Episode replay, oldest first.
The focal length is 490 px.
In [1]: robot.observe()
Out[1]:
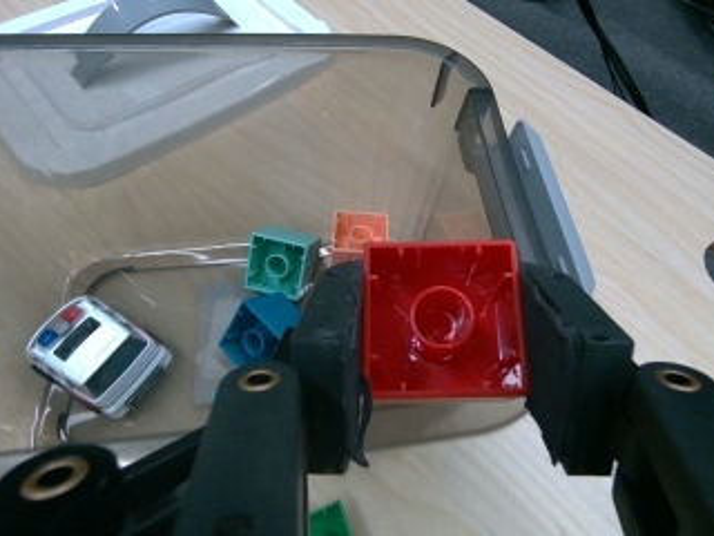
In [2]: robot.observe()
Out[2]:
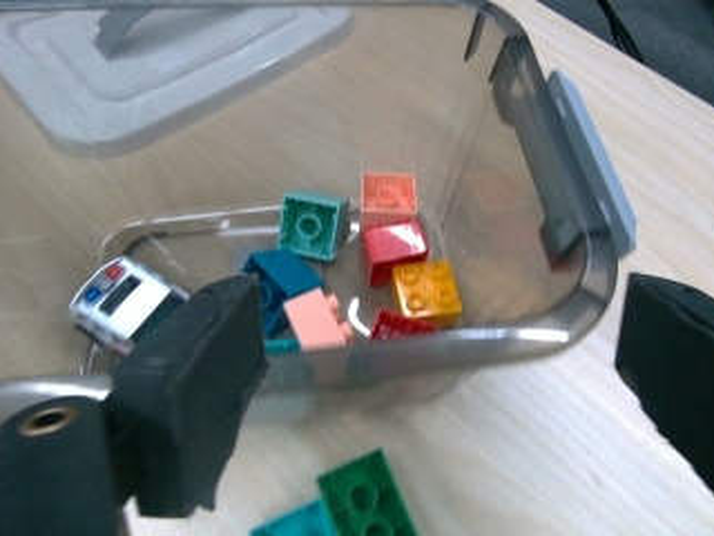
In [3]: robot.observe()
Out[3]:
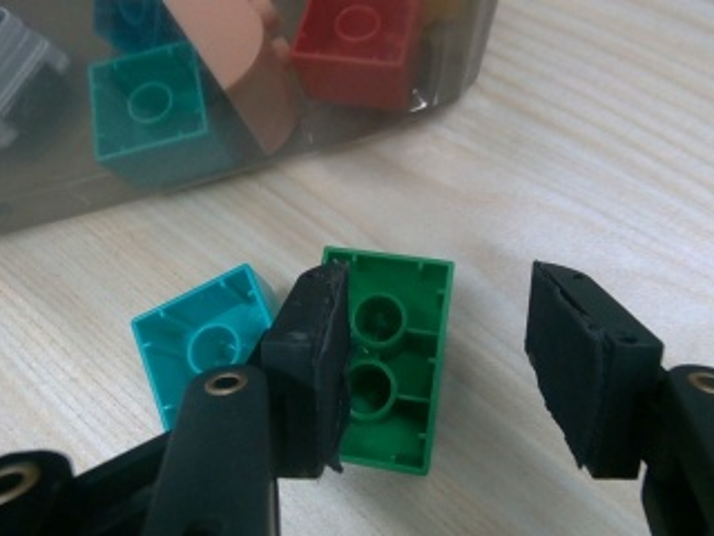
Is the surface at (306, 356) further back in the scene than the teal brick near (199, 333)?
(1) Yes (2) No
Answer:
2
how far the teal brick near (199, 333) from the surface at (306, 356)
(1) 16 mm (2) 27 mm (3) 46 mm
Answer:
3
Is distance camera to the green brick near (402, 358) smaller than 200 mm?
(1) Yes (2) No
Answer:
1
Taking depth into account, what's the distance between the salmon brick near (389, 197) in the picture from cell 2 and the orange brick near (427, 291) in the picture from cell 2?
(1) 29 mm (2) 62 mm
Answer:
2
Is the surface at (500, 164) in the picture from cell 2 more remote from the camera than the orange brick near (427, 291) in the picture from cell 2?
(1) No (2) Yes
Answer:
1
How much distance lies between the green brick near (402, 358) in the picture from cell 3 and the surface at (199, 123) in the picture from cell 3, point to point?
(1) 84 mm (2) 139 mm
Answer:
1
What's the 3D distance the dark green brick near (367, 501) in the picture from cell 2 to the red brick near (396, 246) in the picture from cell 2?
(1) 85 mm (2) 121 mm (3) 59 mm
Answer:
2
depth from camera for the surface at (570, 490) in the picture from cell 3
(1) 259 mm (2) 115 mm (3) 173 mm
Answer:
2
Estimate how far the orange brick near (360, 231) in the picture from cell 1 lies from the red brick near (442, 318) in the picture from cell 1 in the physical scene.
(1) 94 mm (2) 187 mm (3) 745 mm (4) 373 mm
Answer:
2
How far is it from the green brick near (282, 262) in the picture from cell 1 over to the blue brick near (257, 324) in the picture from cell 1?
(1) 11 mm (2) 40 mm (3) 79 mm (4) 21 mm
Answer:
2
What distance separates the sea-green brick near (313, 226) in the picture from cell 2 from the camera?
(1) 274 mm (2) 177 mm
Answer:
1
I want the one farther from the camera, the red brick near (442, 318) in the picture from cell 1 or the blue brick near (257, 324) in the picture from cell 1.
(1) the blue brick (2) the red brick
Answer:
1
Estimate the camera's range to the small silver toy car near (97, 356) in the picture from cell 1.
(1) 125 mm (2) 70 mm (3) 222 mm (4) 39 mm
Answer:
3
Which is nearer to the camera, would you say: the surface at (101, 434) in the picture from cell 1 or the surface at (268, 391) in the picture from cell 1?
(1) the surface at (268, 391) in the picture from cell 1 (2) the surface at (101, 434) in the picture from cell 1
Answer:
1
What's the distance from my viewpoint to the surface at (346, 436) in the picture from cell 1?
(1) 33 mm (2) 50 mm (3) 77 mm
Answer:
3
